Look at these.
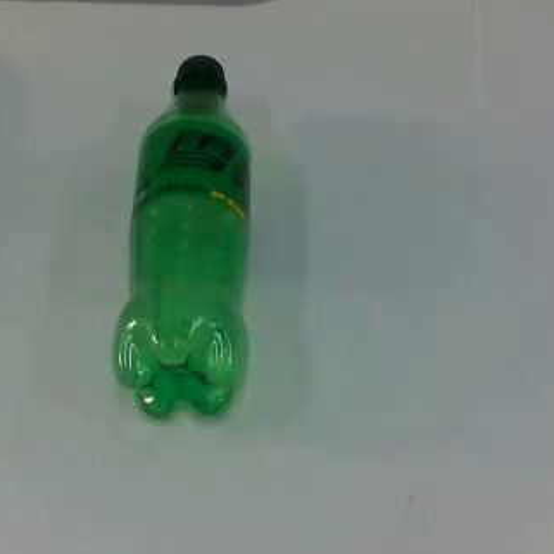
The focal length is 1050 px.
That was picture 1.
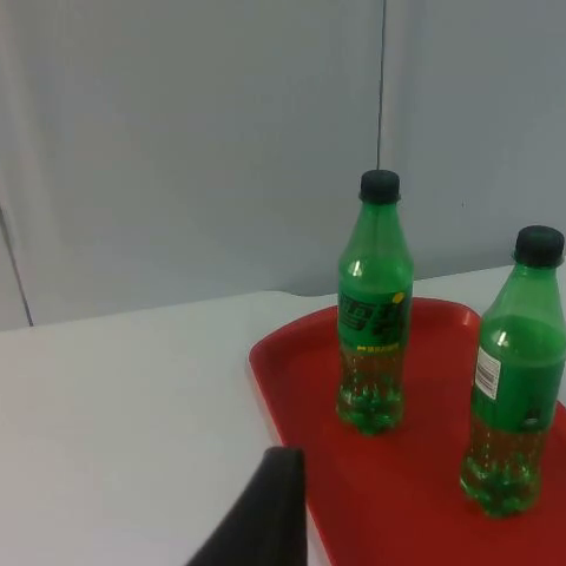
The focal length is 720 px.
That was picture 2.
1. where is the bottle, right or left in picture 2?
right
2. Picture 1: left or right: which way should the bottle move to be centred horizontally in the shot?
right
